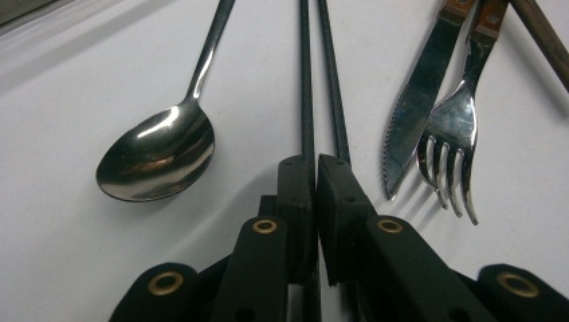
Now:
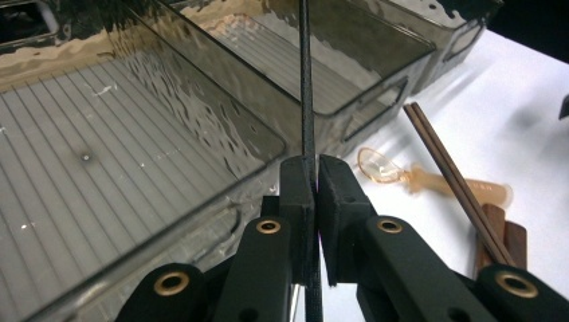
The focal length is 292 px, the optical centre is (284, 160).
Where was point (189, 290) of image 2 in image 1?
on the gripper
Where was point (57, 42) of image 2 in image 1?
out of view
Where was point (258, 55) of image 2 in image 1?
out of view
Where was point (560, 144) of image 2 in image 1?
out of view
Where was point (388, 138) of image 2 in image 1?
out of view
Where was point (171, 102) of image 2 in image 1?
out of view
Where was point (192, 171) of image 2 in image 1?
out of view
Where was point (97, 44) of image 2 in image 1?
out of view
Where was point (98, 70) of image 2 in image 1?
out of view
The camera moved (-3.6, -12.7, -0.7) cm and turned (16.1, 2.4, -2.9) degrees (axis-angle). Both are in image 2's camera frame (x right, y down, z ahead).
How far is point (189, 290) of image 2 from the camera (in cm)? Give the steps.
In image 1: it moves with the camera, so can't triangulate
Depth ~ 5.5 cm
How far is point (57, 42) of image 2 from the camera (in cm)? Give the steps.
In image 1: out of view, so can't triangulate
Depth ~ 26.3 cm
